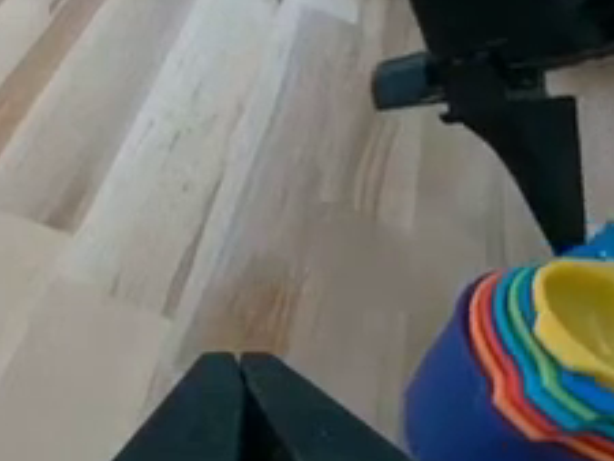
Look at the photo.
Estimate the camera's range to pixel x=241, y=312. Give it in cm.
33.7 cm
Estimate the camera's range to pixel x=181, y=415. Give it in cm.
8.4 cm
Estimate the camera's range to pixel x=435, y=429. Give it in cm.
29.8 cm
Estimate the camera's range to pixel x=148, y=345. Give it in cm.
31.0 cm
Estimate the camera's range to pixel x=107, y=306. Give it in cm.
31.5 cm
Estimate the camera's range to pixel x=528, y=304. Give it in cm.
28.3 cm
